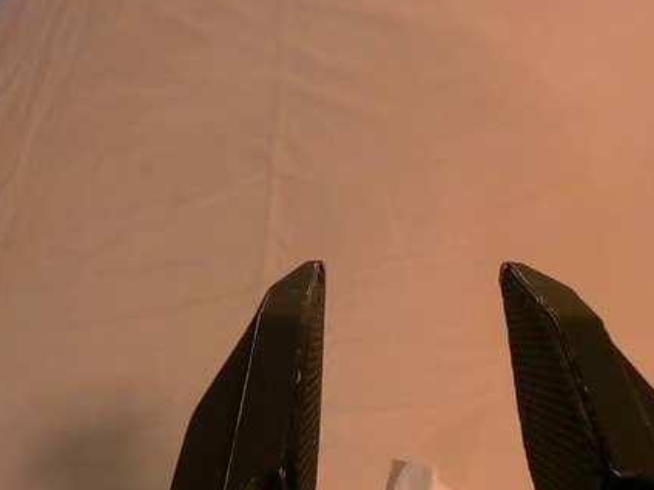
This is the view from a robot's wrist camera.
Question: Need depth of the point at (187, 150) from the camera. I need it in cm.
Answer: 58.1 cm

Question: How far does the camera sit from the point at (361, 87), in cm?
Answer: 59.8 cm

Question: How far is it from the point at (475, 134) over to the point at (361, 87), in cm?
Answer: 12.5 cm

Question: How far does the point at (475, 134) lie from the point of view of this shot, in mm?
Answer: 546 mm

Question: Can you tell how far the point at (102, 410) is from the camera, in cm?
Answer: 45.8 cm

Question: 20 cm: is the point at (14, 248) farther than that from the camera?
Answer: Yep

